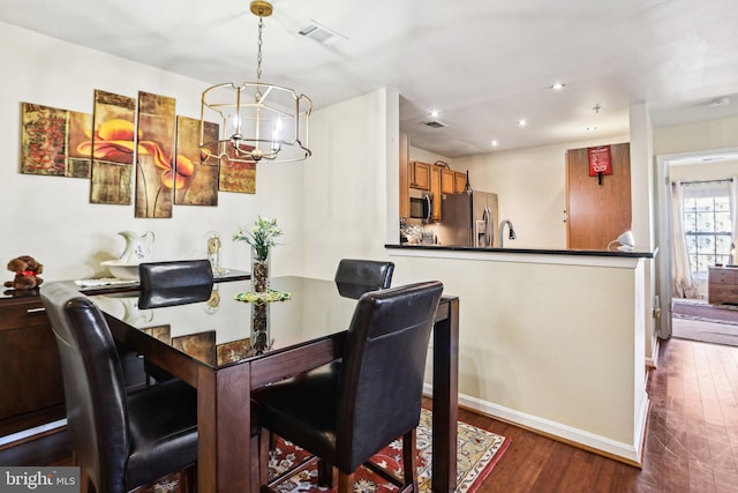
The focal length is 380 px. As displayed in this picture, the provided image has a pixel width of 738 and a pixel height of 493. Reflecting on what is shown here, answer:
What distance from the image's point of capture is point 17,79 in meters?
2.36

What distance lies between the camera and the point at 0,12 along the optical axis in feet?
7.23

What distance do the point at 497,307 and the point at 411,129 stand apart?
2.79m

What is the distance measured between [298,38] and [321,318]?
1892mm

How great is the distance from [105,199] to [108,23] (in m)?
1.12

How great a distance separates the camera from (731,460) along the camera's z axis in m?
2.07

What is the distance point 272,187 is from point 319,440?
2.92 meters

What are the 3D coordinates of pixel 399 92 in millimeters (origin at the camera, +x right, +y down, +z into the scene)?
(276, -1387, 3438)

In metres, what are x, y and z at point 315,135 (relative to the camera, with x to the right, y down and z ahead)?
(-0.57, -1.17, 4.01)

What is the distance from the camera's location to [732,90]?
3.25 meters

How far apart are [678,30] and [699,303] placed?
20.3 ft

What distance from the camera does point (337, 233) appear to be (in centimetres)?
374

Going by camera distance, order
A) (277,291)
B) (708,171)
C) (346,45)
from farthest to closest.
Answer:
(708,171) → (346,45) → (277,291)

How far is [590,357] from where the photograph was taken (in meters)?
2.23

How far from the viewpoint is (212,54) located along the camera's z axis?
8.88ft

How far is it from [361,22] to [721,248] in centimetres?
791

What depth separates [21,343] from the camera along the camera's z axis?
204 cm

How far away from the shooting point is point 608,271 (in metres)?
2.16

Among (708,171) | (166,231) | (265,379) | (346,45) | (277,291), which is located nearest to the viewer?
(265,379)

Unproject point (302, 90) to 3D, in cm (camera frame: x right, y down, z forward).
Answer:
(-59, -139, 341)

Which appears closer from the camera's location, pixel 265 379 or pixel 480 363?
pixel 265 379

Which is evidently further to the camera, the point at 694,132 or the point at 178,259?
the point at 694,132

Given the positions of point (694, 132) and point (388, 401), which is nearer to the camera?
point (388, 401)
